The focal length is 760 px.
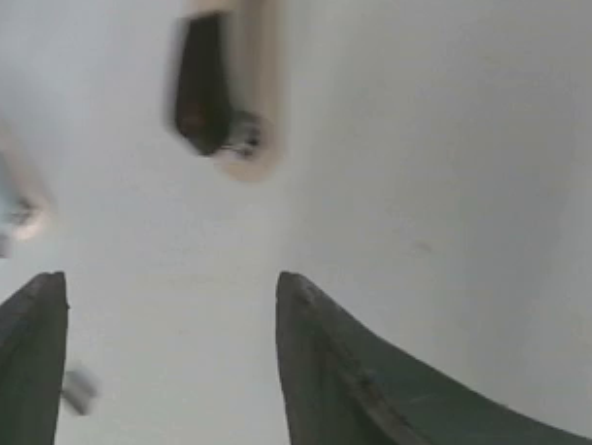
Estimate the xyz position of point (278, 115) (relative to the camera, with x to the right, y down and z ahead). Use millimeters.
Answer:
(-10, -54, 388)

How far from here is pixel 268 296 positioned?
374 mm

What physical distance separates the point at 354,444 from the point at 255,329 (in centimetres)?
29.1

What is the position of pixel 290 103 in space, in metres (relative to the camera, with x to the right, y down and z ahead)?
(-0.004, -0.060, 0.386)

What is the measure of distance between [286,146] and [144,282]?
0.356ft

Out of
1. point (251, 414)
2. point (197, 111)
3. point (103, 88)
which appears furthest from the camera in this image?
point (103, 88)

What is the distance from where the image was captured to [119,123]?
0.438 metres

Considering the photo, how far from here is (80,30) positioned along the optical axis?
18.35 inches

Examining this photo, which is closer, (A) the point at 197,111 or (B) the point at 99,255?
(A) the point at 197,111

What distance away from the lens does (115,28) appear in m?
0.452

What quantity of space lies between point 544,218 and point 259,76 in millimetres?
151

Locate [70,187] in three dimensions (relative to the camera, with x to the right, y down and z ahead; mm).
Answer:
(-137, -21, 449)

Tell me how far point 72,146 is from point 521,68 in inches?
10.22

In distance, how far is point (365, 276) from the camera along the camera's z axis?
35.3 cm

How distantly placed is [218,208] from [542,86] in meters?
0.164

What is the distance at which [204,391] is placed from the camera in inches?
15.05

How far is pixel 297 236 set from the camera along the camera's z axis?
37.2 cm

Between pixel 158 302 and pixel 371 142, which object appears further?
pixel 158 302

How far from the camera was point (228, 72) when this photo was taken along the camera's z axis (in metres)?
0.344

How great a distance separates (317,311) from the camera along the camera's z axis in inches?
4.69

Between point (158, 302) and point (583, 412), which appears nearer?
point (583, 412)

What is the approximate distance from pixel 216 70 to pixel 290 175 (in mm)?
68

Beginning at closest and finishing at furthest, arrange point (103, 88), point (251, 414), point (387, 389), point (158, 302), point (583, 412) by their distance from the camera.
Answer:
point (387, 389) → point (583, 412) → point (251, 414) → point (158, 302) → point (103, 88)
